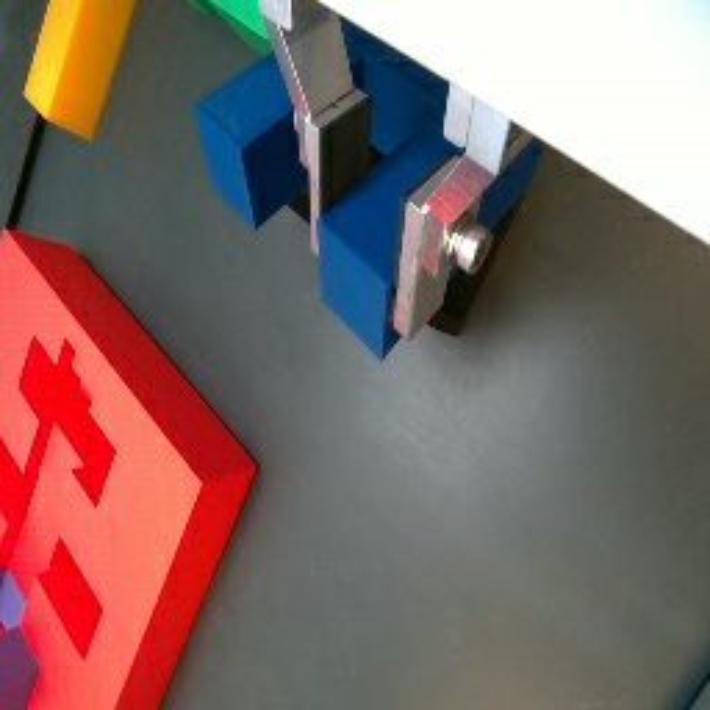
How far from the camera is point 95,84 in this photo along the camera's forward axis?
13.60 inches

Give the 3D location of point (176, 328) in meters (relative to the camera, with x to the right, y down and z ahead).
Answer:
(-0.124, -0.016, 0.316)

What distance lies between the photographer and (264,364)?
28.3 centimetres

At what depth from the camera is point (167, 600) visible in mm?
257

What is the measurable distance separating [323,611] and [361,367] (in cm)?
11.3

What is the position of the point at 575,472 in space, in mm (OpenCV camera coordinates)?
(109, 41, 206)

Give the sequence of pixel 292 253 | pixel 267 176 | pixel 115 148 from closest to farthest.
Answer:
pixel 267 176
pixel 292 253
pixel 115 148

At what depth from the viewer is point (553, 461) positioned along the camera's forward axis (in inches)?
8.26

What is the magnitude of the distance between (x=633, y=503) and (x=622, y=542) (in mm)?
14

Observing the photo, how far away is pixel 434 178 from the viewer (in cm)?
12.0

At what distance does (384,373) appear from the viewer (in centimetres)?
24.8

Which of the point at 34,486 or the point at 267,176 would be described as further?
the point at 34,486

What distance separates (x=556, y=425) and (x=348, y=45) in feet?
0.547

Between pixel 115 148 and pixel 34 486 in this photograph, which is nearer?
pixel 34 486

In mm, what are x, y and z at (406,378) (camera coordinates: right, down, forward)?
(33, 9, 242)

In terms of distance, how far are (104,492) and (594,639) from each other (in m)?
0.277

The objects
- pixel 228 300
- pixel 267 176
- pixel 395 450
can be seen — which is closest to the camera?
pixel 267 176

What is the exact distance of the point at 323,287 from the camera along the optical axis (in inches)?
6.46

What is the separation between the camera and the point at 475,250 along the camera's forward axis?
0.114 m

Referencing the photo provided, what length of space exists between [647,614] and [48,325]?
0.368 m

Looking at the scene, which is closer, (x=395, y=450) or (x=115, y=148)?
(x=395, y=450)

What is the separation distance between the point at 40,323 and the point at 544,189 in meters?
0.326

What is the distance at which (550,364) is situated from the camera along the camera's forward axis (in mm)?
212
